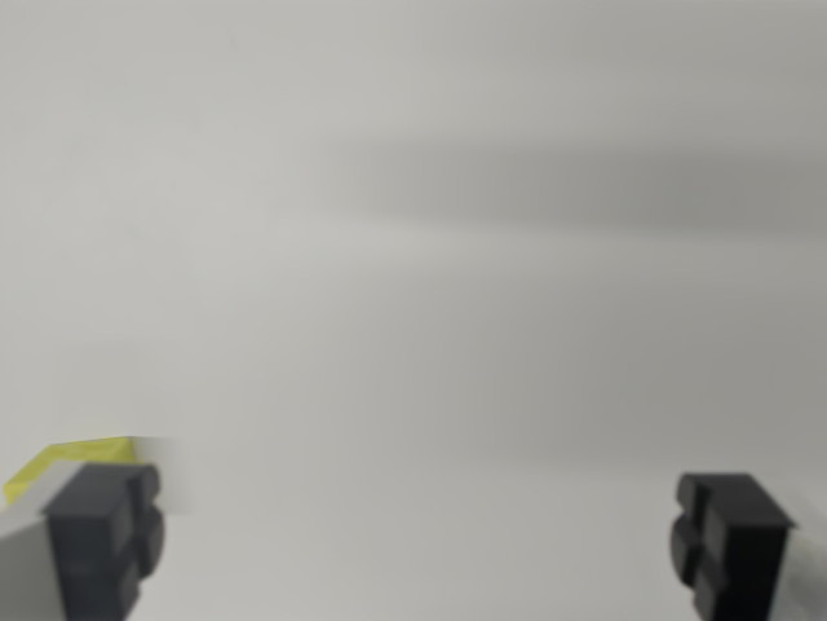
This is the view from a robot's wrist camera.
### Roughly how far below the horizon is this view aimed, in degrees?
77

